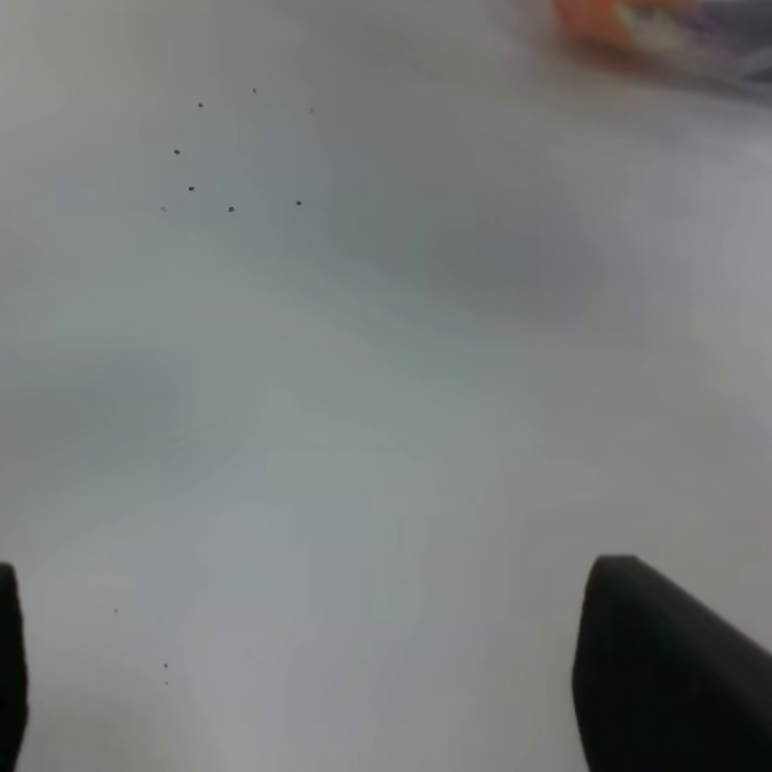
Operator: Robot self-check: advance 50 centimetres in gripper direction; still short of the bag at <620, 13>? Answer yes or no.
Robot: No.
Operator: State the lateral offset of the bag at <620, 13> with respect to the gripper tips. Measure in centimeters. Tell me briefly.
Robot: Should be 13.8 centimetres to the right.
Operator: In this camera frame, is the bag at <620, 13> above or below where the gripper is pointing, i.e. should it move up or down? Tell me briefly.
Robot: Up, toward the bag at <620, 13>.
